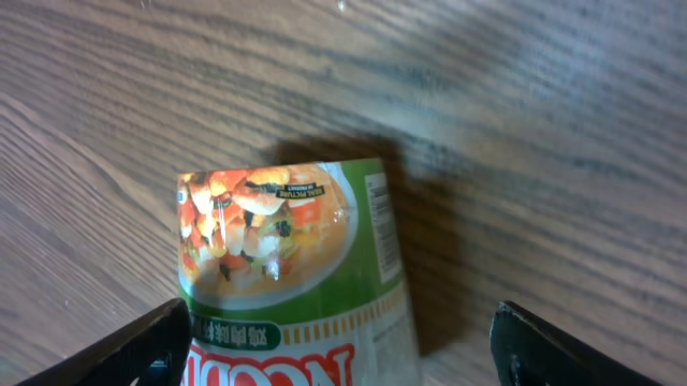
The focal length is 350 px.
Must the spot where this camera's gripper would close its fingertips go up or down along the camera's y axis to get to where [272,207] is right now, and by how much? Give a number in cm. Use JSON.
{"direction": "up", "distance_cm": 3.0}

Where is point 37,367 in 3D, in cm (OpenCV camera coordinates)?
(-23.8, 13.9, 27.2)

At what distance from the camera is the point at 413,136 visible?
14.2 centimetres

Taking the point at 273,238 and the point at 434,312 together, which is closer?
the point at 273,238

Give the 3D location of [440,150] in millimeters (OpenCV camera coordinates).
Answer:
(40, -16, 140)

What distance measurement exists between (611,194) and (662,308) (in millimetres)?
47

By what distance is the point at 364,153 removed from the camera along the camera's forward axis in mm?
149

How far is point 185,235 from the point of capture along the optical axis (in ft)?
0.35

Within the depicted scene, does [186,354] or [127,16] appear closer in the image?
[186,354]

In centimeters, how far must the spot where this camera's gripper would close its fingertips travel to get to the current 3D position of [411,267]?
6.8

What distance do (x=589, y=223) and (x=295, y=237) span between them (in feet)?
0.36

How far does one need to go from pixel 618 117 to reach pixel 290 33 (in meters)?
0.13

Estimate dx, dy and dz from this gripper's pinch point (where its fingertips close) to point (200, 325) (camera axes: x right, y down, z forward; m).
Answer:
(-0.039, 0.002, 0.001)

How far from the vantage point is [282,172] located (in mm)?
99

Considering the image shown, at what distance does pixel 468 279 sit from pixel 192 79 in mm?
157

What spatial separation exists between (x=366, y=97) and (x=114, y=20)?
0.451 ft

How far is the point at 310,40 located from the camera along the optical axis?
146mm

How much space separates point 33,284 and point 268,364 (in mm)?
256

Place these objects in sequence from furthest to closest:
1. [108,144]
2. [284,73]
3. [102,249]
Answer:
[102,249] > [108,144] > [284,73]

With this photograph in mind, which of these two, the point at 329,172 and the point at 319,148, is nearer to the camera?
the point at 329,172

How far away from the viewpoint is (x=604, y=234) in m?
0.13

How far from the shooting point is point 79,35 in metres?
0.18

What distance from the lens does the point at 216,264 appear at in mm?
97

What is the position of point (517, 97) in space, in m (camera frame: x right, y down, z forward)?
(0.065, -0.035, 0.127)

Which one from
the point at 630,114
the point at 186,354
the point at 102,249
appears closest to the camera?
the point at 186,354

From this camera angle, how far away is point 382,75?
0.14m

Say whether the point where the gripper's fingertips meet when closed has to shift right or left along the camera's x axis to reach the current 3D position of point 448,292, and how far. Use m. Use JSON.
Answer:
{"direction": "right", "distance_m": 0.047}
